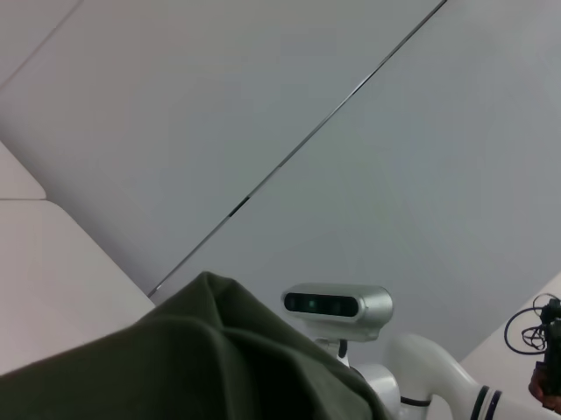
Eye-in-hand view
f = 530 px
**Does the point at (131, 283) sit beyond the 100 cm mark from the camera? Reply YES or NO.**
NO

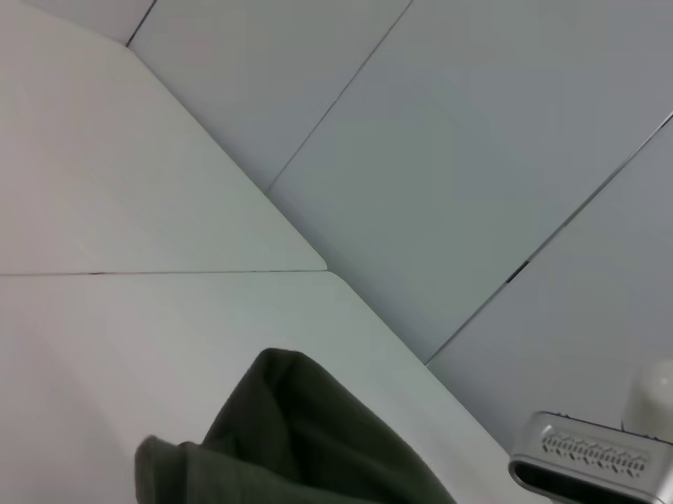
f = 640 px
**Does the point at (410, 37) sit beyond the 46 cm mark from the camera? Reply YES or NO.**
YES

